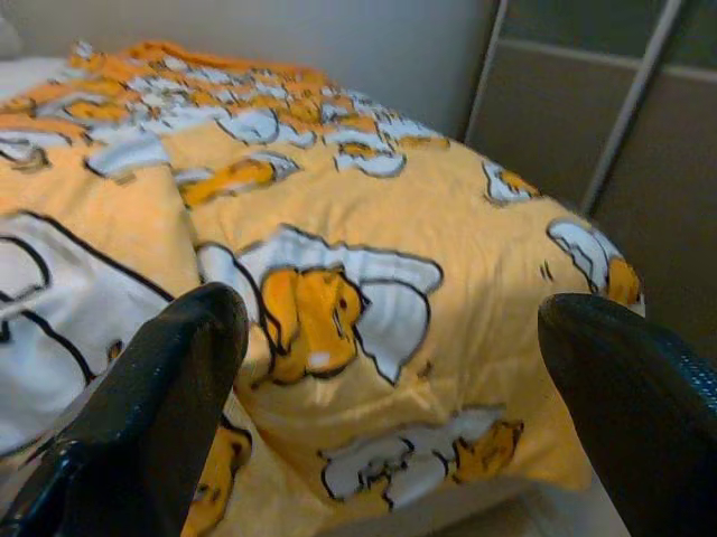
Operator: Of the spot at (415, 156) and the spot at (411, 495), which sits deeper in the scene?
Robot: The spot at (415, 156).
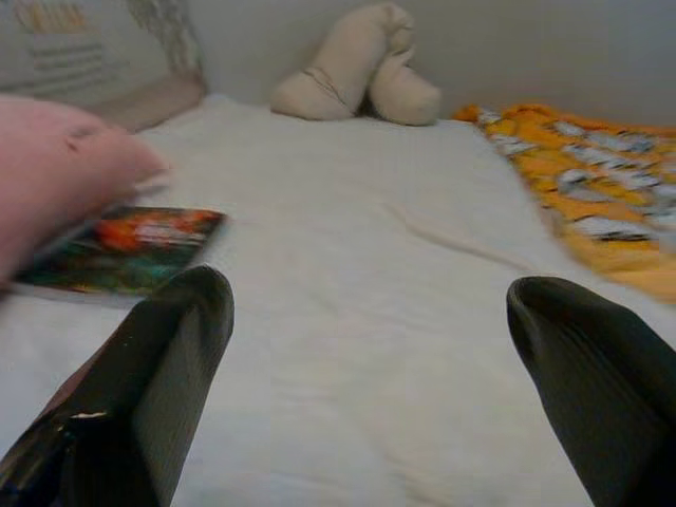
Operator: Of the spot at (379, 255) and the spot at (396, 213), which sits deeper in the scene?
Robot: The spot at (396, 213).
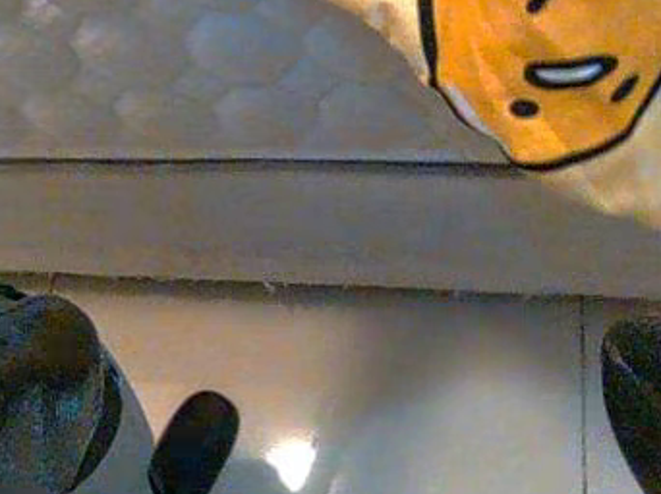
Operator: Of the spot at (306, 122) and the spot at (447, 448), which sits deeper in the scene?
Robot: The spot at (447, 448).
